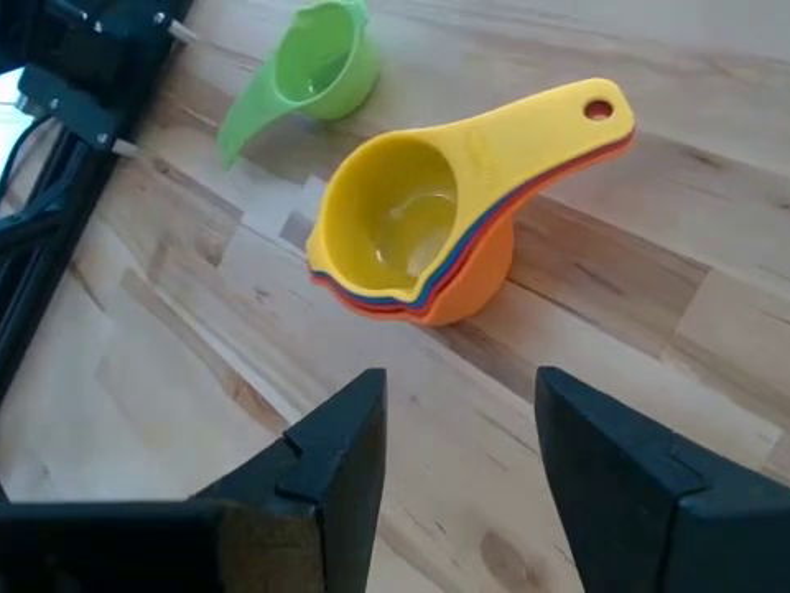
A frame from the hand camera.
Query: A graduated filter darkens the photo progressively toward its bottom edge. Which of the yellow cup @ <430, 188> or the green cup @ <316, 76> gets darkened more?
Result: the yellow cup
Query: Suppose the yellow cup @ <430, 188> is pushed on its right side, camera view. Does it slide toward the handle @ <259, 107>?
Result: yes
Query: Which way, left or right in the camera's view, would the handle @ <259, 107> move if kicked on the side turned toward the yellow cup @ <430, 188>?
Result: left
